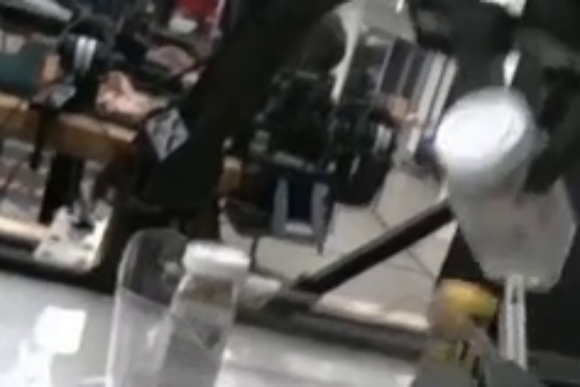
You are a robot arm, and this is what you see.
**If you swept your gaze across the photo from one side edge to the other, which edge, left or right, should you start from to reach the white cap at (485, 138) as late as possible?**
Left.

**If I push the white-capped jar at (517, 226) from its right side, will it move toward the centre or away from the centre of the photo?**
Toward the centre.

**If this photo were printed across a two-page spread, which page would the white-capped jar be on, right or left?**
Right.

